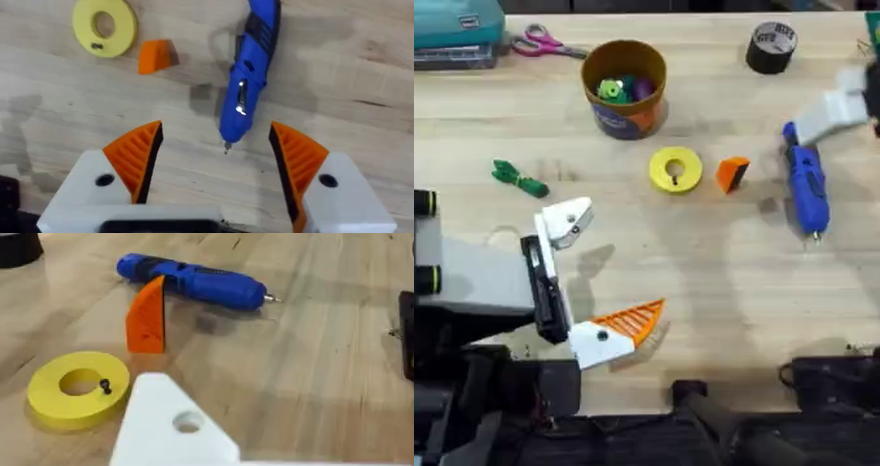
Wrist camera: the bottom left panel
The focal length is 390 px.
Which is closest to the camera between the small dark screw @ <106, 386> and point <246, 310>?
The small dark screw @ <106, 386>

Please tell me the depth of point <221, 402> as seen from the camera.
Approximately 0.380 meters

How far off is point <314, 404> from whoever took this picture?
Approximately 0.383 meters

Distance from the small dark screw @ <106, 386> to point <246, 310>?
Approximately 0.211 meters

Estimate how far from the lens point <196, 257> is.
Approximately 0.619 meters

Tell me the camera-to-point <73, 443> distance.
Approximately 0.338 meters

